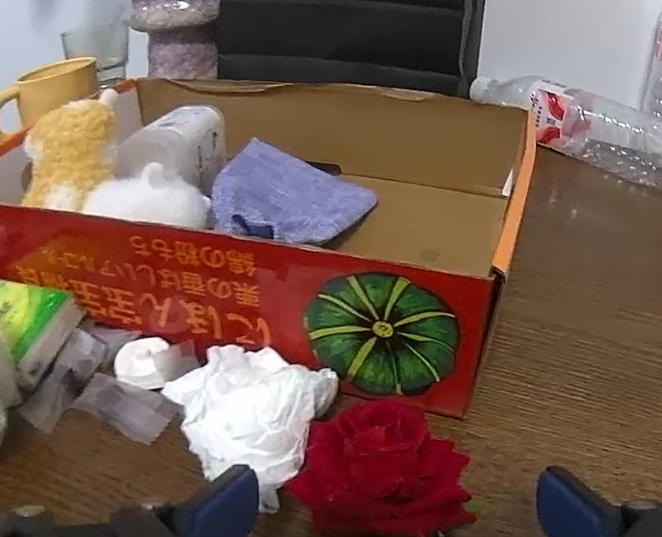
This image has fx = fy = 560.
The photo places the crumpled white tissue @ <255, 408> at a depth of 188 millimetres.
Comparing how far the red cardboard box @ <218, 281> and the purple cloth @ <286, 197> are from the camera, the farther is the purple cloth.
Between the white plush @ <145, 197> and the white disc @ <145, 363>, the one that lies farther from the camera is the white plush.
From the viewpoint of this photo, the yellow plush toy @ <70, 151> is 295 millimetres away.
